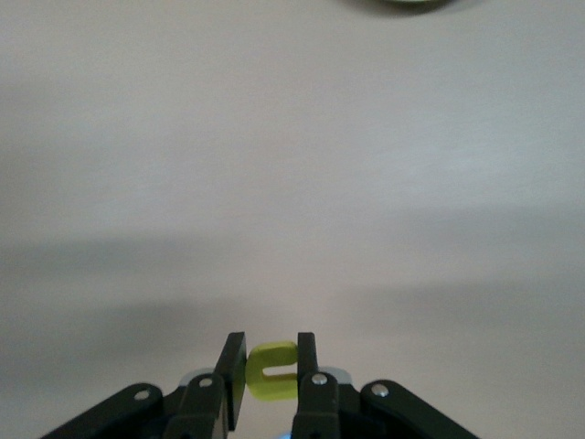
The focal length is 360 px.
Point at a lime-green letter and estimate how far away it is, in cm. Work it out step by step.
Location: (275, 380)
Edge pixels: (271, 342), (271, 401)
Size in the image = 401 - 342 = 59 px
Real size ≈ 2.4 cm
Distance from the camera = focal length * real size / size in the image = 360 * 2.4 / 59 = 14.6 cm
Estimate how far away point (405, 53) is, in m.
0.302
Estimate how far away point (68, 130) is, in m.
0.306
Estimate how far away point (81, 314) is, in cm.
31.2
